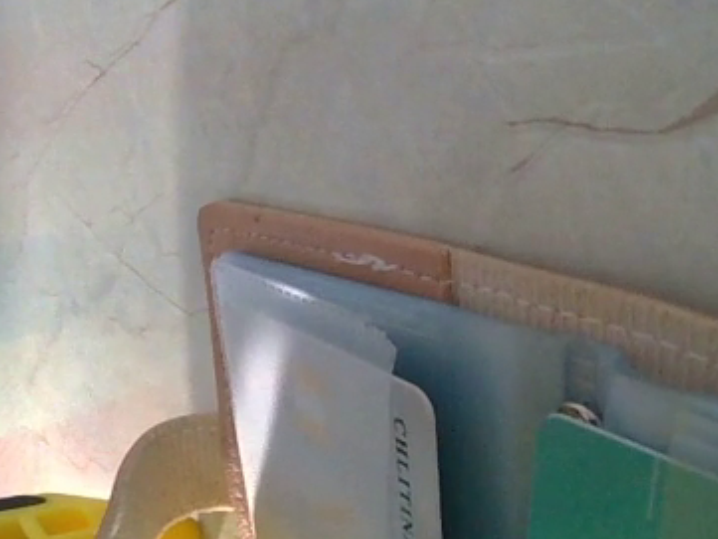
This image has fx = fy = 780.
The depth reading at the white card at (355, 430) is 10 cm.
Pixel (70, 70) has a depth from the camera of 17 cm.
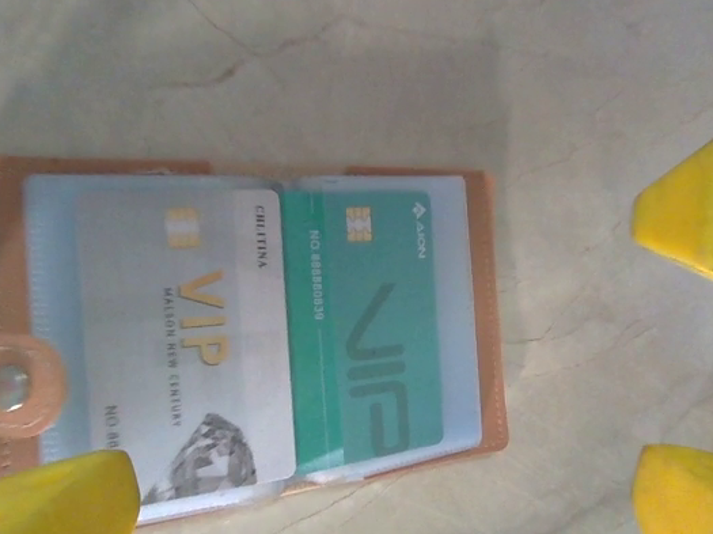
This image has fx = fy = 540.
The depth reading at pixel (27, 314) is 14 cm.
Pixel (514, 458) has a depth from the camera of 20 cm.
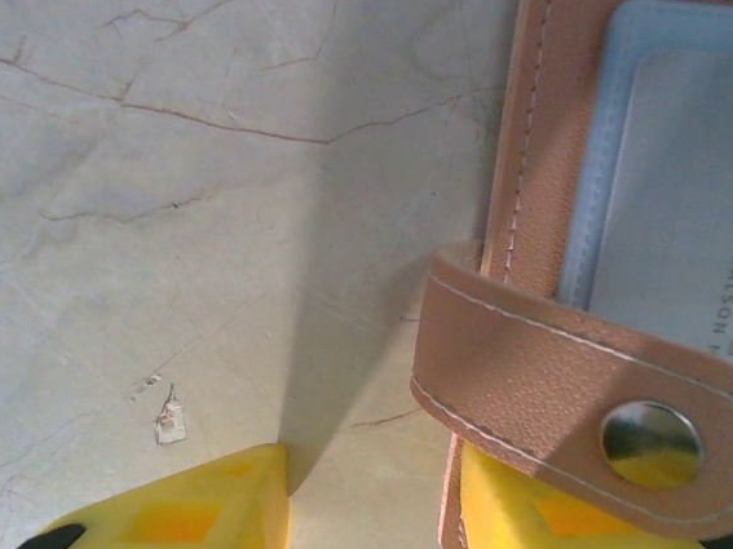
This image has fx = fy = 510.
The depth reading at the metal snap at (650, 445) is 5 cm.
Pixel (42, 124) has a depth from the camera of 7 cm.
